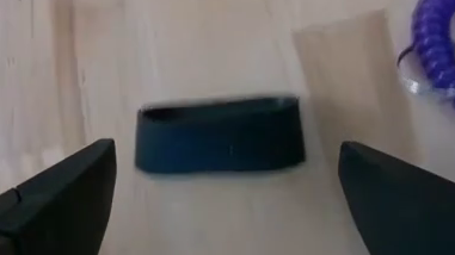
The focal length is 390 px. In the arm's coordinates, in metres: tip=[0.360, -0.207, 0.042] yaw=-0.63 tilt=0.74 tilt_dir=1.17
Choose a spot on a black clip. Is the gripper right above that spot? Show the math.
Black clip: at (220, 135)
Going straight down, the gripper lands at: (229, 168)
Error right in the picture ≈ -0.002 m
Error up in the picture ≈ 0.010 m
Picture right, in the arm's axes = (cos(yaw), sin(yaw)) = (cos(-0.63), sin(-0.63)) = (0.808, -0.589)
Picture up, in the arm's axes = (-sin(yaw), cos(yaw)) = (0.589, 0.808)
Move = error right × picture right + error up × picture up = -0.002 × (0.808, -0.589) + 0.010 × (0.589, 0.808) = (0.004, 0.009) m
New position = tip + move = (0.360, -0.207) + (0.004, 0.009) = (0.364, -0.198) m
Length of the move = √(0.004² + 0.009²) = 0.010 m
Lined up (within 0.02 m)? 0.010 < 0.02, so yes
